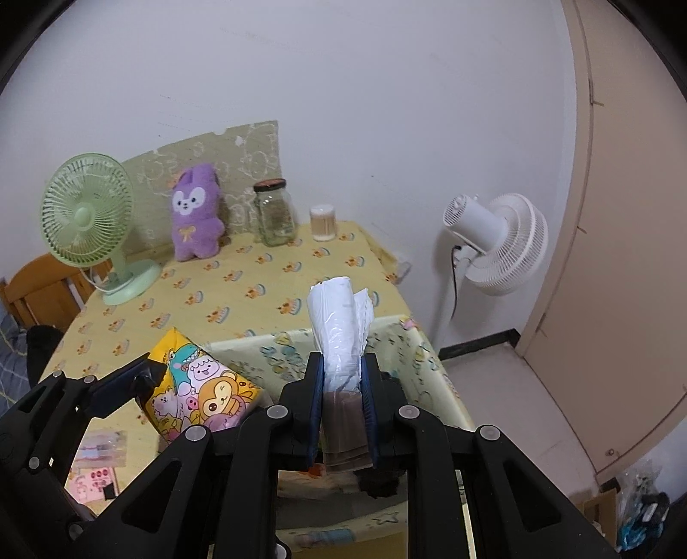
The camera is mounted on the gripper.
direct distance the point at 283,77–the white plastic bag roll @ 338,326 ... 615 mm
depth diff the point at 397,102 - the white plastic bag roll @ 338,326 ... 397 mm
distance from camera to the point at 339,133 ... 548 mm
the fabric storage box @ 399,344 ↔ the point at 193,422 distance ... 170 mm
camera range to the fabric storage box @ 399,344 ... 218 mm
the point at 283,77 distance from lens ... 441 mm
